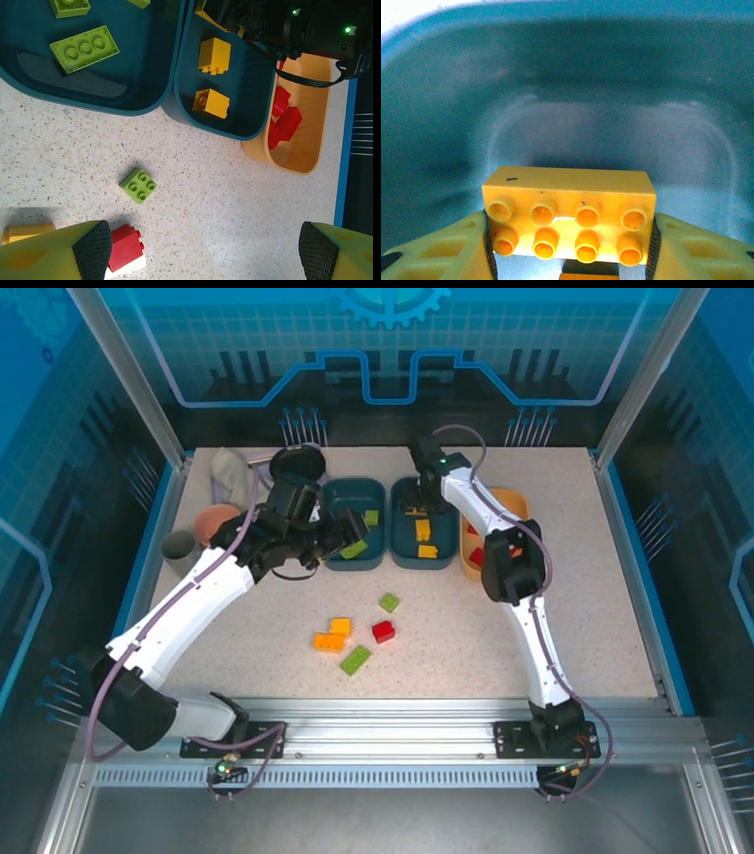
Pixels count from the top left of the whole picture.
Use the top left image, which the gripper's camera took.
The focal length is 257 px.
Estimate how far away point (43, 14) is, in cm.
25.7
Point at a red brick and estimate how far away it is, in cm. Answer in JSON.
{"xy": [125, 248], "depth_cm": 28.7}
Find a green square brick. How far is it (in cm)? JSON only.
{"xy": [139, 184], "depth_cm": 30.8}
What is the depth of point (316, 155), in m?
0.47
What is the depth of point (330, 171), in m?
0.63
